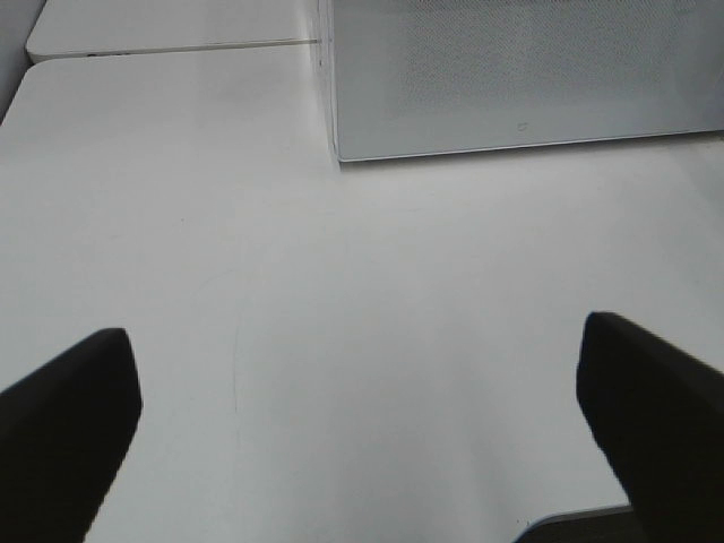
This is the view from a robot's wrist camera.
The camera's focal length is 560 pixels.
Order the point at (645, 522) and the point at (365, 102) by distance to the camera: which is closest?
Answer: point at (645, 522)
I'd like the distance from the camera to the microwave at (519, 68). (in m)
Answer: 0.484
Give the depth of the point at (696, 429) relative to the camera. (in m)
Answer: 0.084
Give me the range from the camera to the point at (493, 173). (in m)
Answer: 0.538
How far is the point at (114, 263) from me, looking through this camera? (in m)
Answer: 0.471
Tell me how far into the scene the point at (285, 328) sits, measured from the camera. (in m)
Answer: 0.427
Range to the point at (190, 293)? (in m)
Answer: 0.450
